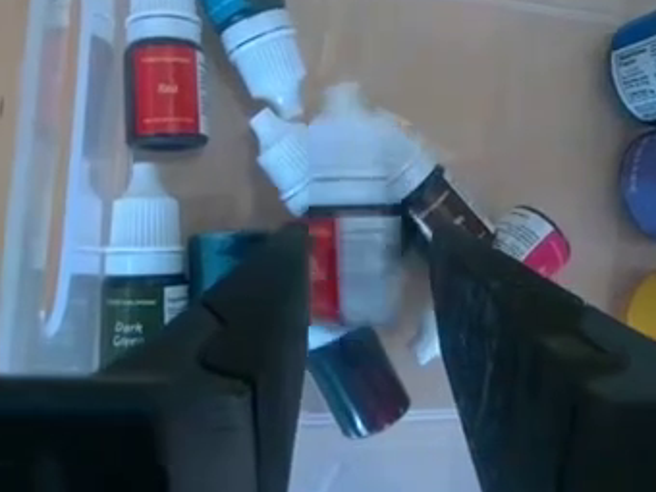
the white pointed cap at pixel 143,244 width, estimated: 1.4 cm
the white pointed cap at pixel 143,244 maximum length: 2.4 cm
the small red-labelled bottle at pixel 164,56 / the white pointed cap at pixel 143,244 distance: 4.1 cm
